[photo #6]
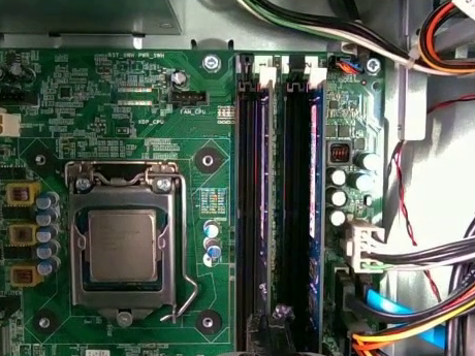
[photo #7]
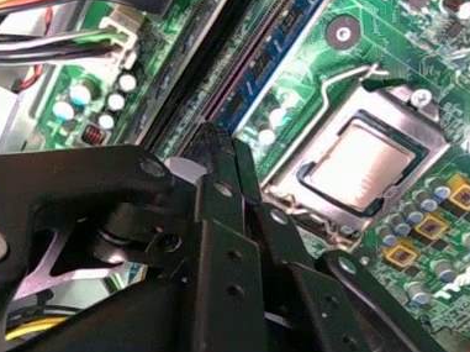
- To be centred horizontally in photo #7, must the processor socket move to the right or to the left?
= left
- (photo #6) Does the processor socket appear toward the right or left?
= left
